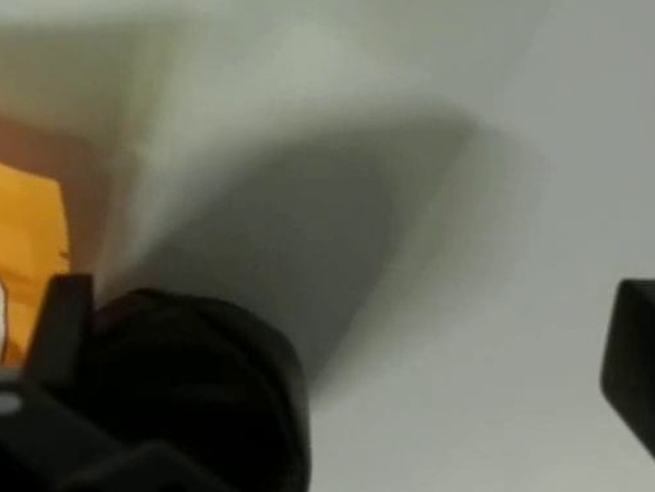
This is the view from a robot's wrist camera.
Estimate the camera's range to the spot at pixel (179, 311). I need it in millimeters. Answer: 185 mm
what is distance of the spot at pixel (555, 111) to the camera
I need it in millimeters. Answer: 200 mm
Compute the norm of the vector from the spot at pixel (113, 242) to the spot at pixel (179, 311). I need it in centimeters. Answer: 2.6 cm
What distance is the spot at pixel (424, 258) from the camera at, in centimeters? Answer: 20.9 cm
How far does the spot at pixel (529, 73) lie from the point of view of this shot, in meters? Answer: 0.197 m
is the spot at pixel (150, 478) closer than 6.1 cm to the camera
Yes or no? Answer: No
